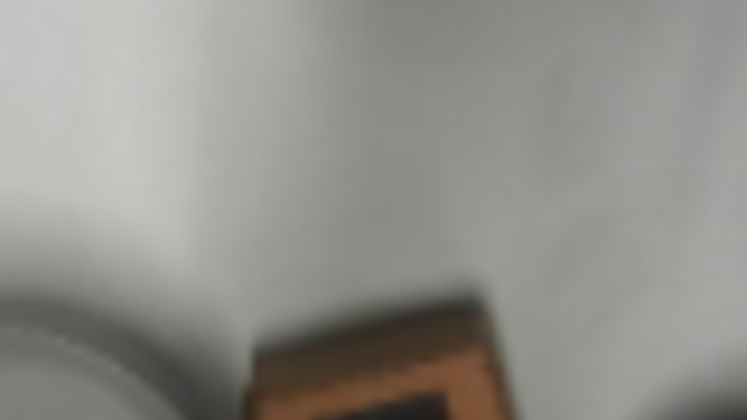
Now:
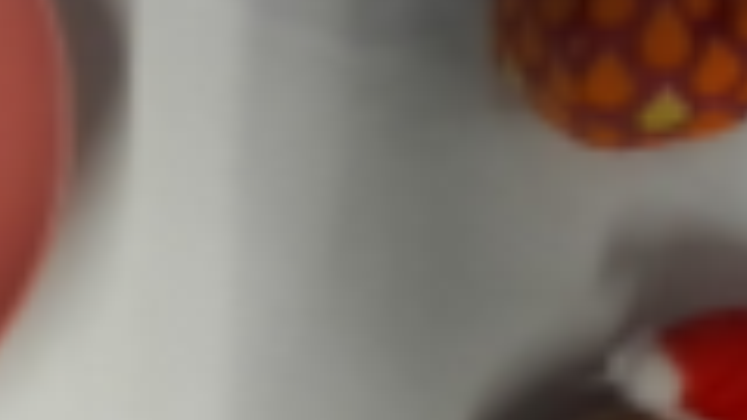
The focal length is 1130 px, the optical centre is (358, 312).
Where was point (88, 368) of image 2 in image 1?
out of view
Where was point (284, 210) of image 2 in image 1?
out of view
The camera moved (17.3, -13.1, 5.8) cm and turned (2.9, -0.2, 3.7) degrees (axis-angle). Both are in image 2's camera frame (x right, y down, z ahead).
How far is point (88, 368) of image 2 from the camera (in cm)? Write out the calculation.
Match in image 1: out of view, so can't triangulate
Estimated depth ≈ 31.2 cm
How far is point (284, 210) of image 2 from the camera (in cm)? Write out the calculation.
Match in image 1: out of view, so can't triangulate
Estimated depth ≈ 29.9 cm
